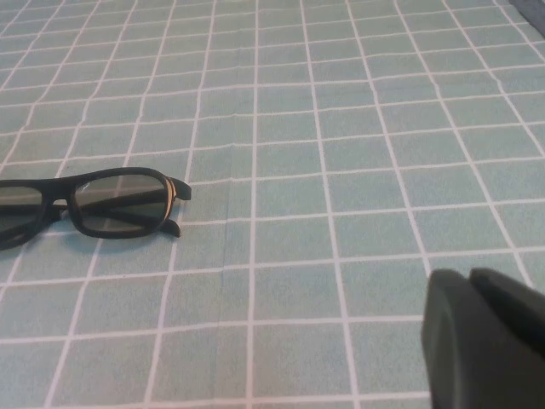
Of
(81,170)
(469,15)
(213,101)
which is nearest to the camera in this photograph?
(81,170)

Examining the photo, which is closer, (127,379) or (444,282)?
(444,282)

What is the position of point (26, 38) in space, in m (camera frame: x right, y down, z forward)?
(-0.259, -0.186, 0.562)

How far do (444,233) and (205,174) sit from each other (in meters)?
0.162

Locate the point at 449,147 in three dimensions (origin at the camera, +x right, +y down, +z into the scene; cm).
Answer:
(12.6, -4.3, 35.4)

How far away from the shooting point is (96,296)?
286 mm

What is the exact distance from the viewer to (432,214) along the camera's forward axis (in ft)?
1.010

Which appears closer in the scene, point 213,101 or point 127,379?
point 127,379

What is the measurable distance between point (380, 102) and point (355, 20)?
154mm

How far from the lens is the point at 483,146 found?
0.352 metres

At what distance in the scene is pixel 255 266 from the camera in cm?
29.0

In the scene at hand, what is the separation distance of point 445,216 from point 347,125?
112mm

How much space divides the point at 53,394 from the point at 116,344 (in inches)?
1.39

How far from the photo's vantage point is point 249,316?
0.265 meters

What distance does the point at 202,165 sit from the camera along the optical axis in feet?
1.198

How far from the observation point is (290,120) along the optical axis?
0.396 m

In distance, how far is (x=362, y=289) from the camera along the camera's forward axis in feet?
0.890

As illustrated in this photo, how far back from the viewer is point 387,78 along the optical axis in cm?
42.8

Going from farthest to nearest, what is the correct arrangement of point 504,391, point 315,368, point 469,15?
point 469,15, point 315,368, point 504,391

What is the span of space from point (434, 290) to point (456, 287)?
0.035ft

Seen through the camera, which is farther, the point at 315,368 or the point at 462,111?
the point at 462,111

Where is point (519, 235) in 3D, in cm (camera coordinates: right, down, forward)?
(14.2, 1.4, 29.0)

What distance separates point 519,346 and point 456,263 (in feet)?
0.680
